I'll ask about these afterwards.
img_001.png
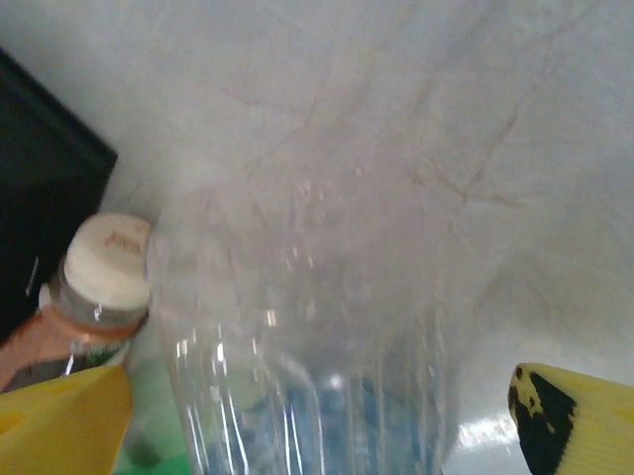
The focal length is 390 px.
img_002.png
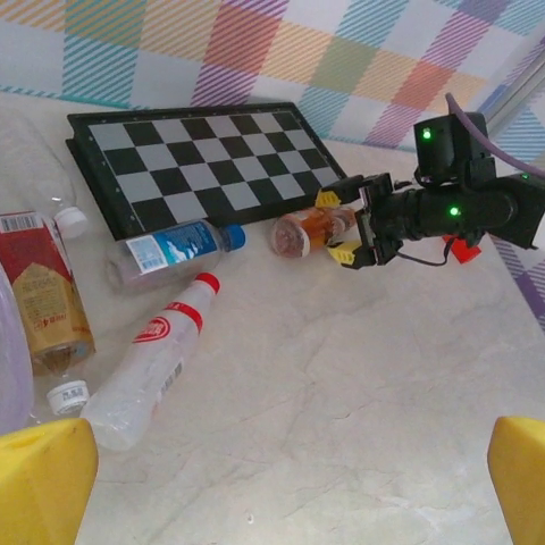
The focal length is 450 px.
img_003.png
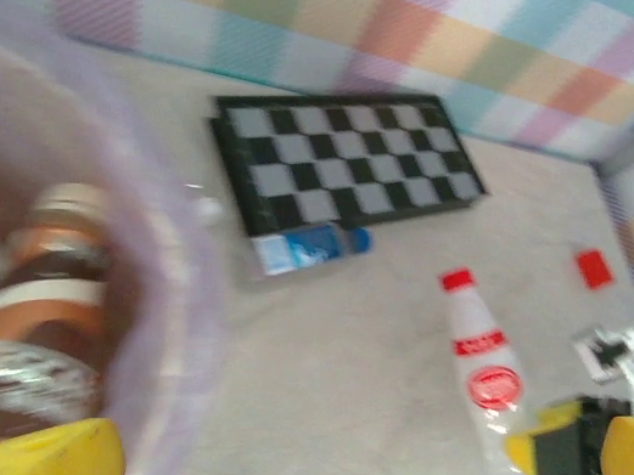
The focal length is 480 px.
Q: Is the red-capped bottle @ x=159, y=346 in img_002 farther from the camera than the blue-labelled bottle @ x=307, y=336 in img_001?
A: yes
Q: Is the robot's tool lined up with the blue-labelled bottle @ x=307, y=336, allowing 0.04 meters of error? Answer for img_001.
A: yes
